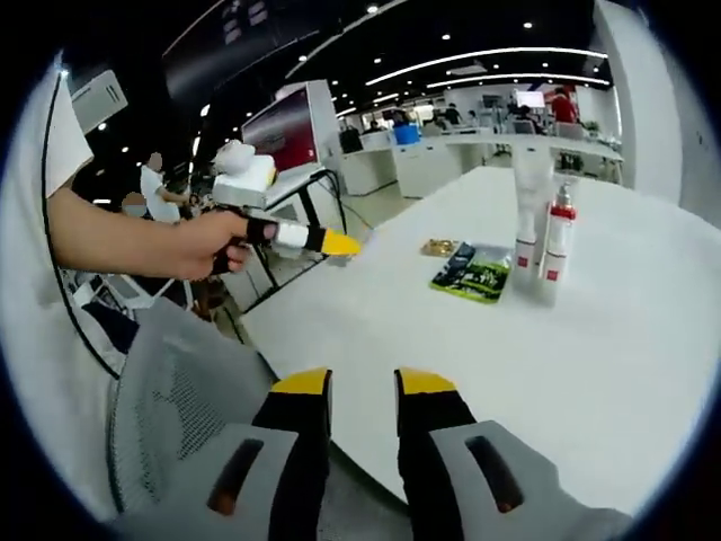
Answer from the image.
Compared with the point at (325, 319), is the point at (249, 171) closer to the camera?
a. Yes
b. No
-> a. Yes
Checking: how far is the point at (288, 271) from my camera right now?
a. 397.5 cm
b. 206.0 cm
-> b. 206.0 cm
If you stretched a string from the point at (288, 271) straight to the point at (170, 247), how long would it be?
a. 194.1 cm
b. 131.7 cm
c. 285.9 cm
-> a. 194.1 cm
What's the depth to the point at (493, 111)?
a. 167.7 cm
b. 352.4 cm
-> b. 352.4 cm
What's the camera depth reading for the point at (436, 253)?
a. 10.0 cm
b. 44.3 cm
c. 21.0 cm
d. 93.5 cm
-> b. 44.3 cm
